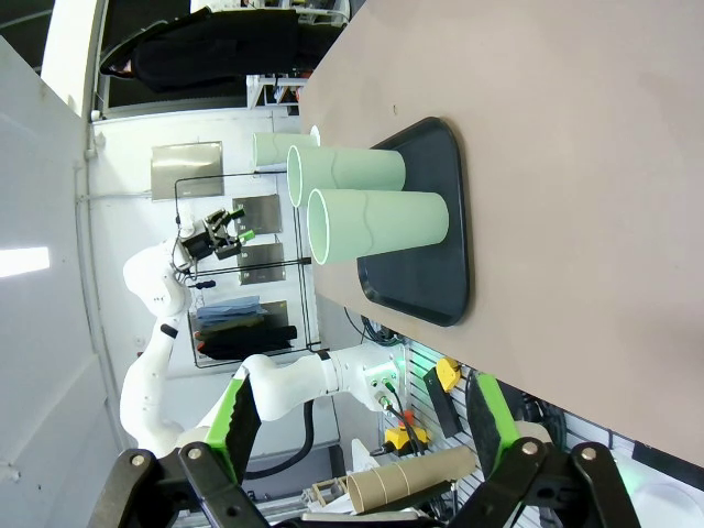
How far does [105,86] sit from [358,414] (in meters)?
4.47

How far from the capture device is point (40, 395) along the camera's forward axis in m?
2.14

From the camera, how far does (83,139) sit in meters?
3.25

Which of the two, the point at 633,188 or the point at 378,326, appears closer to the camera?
the point at 633,188

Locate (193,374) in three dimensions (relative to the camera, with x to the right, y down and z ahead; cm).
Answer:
(-173.0, 107.2, 398.0)

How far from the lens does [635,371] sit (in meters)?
0.25

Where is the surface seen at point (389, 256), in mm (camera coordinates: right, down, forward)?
(58, -29, 645)

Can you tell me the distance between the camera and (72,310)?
297.2 cm

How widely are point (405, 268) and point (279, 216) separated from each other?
3785 millimetres

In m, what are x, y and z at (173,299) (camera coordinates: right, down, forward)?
(-0.426, 0.059, 0.879)

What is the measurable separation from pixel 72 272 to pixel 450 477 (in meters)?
3.67

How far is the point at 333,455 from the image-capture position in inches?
200.38

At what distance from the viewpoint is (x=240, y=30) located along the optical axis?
1.99 meters

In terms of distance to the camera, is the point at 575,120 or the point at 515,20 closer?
the point at 575,120

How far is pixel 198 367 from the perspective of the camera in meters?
4.00

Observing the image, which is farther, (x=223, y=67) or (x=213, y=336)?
(x=213, y=336)

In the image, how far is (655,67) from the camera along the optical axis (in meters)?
0.20

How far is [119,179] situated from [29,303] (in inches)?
71.95

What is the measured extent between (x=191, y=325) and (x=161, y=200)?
133.3cm

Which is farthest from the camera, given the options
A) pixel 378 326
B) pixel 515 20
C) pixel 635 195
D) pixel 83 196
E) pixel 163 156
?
pixel 163 156

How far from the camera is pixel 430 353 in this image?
2.822 feet

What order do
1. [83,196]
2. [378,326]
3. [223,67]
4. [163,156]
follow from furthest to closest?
[163,156], [83,196], [223,67], [378,326]

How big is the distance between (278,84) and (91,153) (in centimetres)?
214.5
